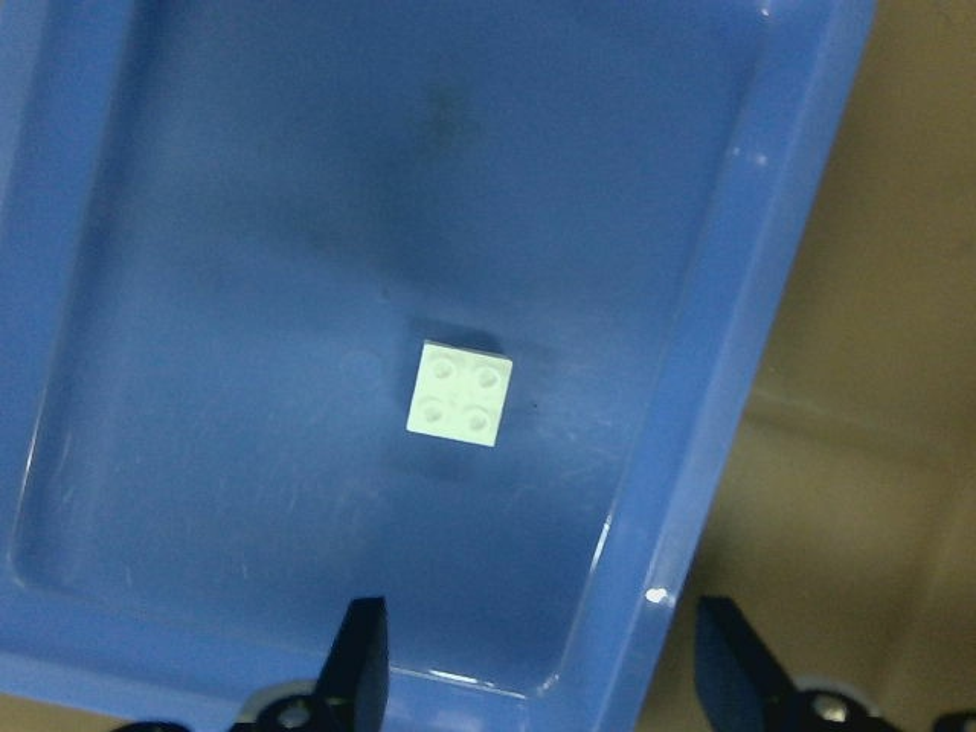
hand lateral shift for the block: left: 0.02m
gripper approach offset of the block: 0.10m
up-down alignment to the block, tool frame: up: 0.04m
